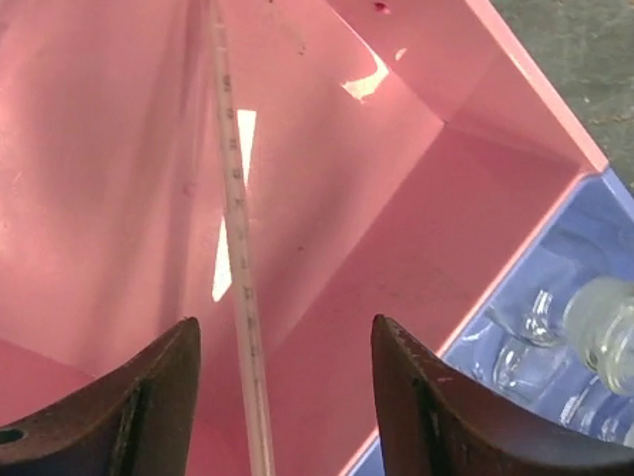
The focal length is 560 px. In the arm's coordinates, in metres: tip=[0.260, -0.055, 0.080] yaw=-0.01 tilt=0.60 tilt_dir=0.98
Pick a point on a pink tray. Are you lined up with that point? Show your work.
Pink tray: at (40, 131)
Spot straight below the gripper: (222, 247)
Offset right in the picture ≈ -0.055 m
Offset up in the picture ≈ 0.046 m
Picture right, in the arm's axes = (cos(yaw), sin(yaw)) = (cos(-0.01), sin(-0.01)) = (1.000, -0.010)
Picture up, in the arm's axes = (-sin(yaw), cos(yaw)) = (0.010, 1.000)
Move = offset right · picture right + offset up · picture up = -0.055 · (1.000, -0.010) + 0.046 · (0.010, 1.000) = (-0.055, 0.047) m
New position = tip + move = (0.260, -0.055) + (-0.055, 0.047) = (0.205, -0.008) m
Distance to move = √((-0.055)² + 0.047²) = 0.072 m
Lined up (within 0.02 m)? 0.072 ≥ 0.02, so no
